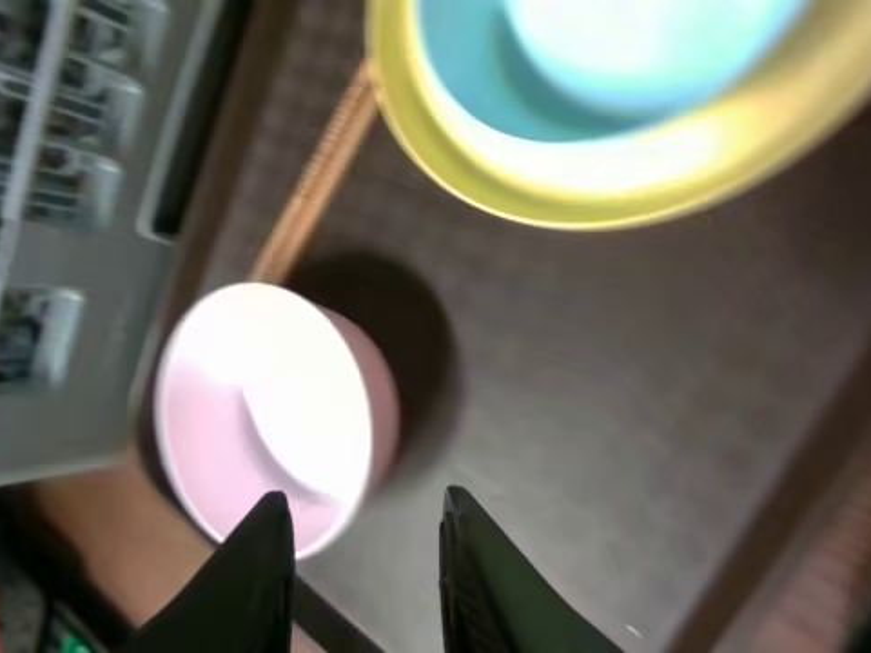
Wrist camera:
remaining gripper advance to the yellow-green plate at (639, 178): 144 millimeters
left/right shift for the yellow-green plate: right: 103 millimeters
